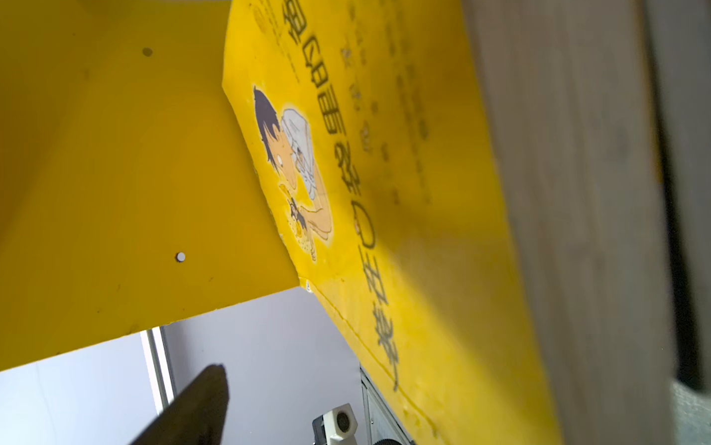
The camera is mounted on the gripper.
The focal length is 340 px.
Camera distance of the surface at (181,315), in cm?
21.5 cm

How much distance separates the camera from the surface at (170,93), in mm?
214 mm

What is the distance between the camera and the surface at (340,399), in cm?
78.0 cm

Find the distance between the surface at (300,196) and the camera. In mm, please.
135 mm

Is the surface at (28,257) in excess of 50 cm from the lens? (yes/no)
no

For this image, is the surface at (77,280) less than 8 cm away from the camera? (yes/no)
no

